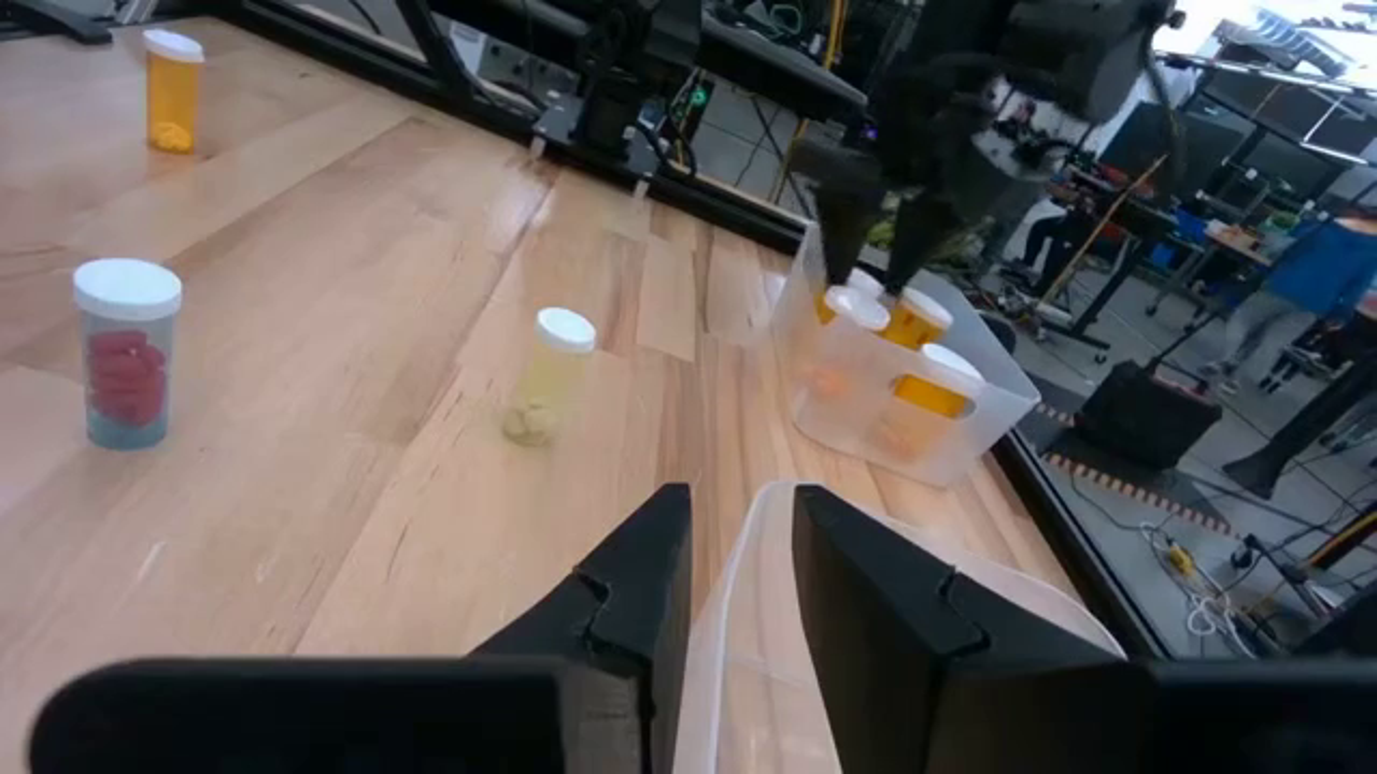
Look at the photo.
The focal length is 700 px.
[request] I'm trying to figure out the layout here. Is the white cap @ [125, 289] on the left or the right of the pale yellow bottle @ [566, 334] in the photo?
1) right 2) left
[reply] 2
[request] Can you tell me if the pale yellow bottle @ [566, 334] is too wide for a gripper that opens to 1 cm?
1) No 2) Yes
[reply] 2
